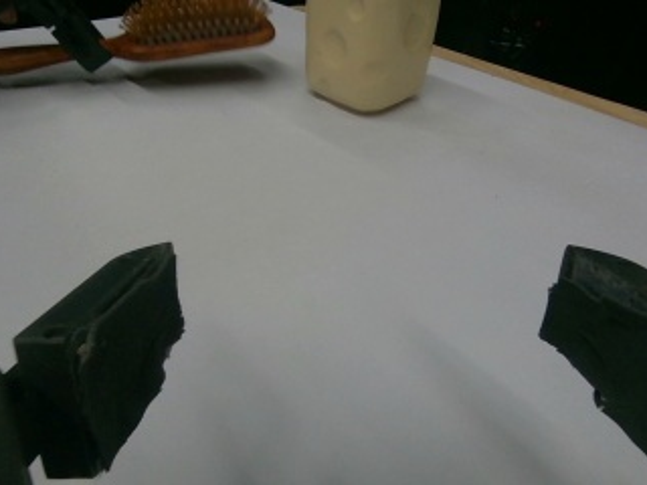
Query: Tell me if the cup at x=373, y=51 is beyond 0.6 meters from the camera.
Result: nope
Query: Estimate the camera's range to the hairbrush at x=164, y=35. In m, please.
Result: 0.350
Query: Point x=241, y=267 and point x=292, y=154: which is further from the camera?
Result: point x=292, y=154
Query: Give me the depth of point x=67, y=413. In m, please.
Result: 0.061
